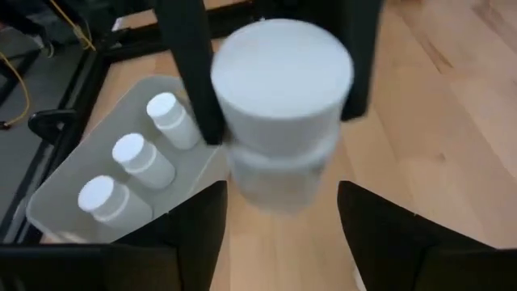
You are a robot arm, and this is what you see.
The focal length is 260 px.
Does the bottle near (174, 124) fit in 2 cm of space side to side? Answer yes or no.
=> No
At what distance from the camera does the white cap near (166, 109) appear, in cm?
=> 28.7 cm
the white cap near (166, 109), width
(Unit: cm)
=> 3.4 cm
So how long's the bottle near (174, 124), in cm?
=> 7.4 cm
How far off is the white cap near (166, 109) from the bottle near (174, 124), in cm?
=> 2.0 cm
